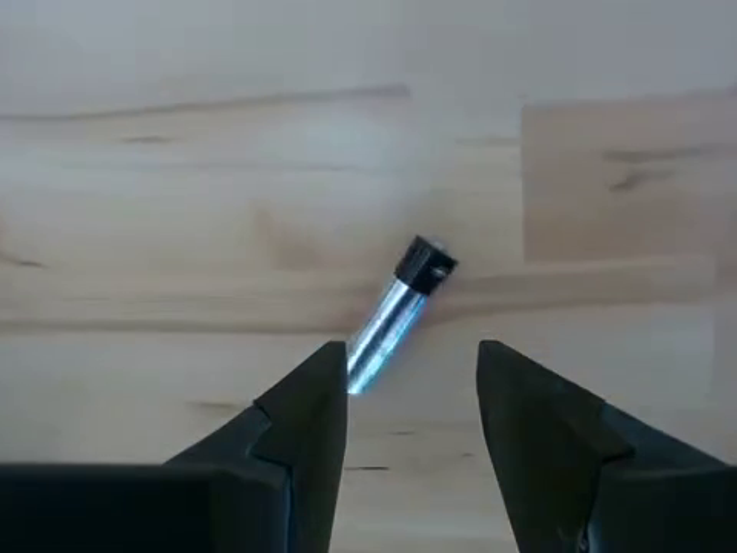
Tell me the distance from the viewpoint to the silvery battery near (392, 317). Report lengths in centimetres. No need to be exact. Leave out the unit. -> 15
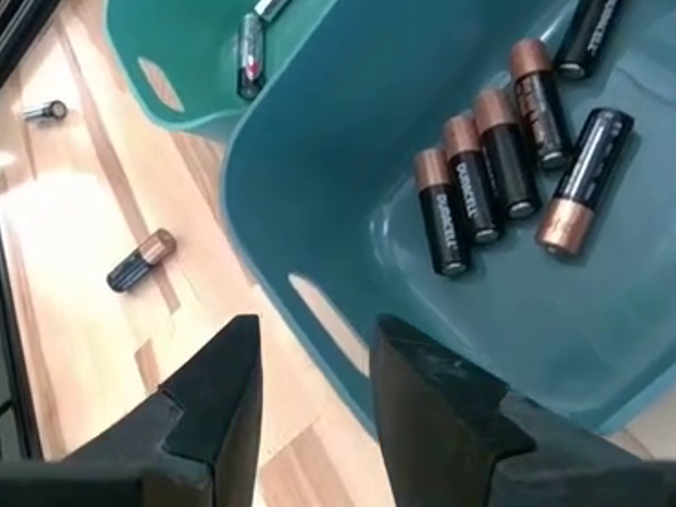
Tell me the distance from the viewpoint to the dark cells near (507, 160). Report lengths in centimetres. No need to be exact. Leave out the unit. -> 22
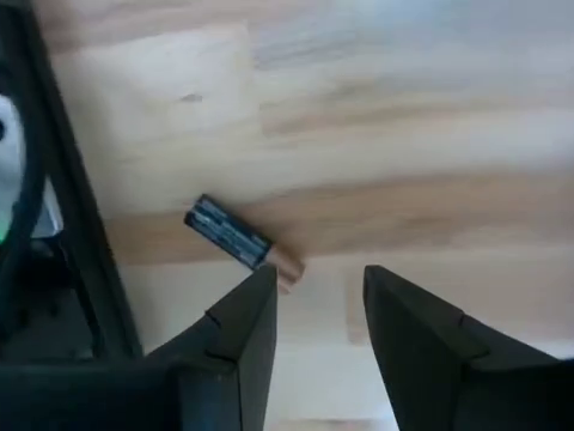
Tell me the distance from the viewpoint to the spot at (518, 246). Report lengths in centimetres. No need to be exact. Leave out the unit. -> 14
